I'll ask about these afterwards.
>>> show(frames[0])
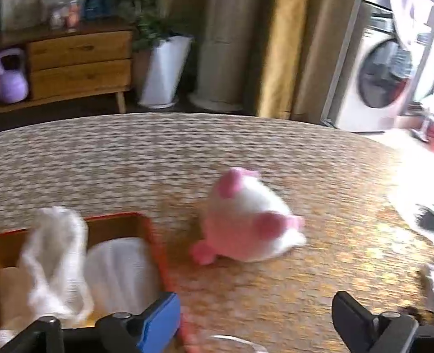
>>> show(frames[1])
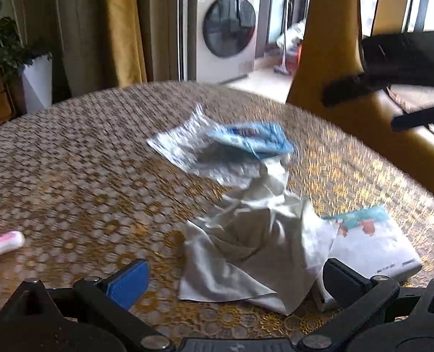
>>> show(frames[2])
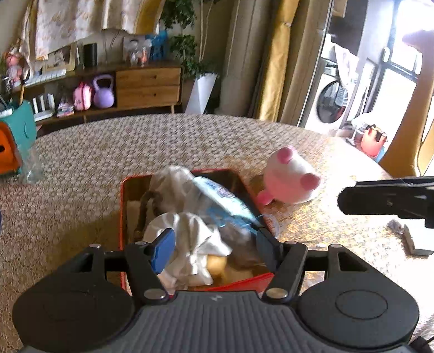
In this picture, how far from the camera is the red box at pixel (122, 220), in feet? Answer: around 0.7 ft
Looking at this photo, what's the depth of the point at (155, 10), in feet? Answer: around 3.8 ft
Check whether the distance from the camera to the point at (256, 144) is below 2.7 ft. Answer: yes
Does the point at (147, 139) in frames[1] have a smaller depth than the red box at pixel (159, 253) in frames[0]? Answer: no
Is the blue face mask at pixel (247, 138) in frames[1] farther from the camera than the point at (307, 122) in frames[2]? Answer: no
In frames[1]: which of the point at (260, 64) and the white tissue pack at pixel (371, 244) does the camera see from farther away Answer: the point at (260, 64)
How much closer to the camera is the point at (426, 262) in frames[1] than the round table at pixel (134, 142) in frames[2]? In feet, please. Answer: 0.8 ft
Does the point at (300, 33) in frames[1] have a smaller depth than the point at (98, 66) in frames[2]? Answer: no
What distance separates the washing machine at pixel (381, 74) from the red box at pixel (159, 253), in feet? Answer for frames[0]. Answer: around 6.3 ft
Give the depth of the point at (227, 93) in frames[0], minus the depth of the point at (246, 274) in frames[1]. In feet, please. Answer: 5.2 ft
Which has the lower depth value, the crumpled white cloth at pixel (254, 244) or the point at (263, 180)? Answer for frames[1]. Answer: the crumpled white cloth at pixel (254, 244)
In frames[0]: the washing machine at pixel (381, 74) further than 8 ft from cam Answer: no
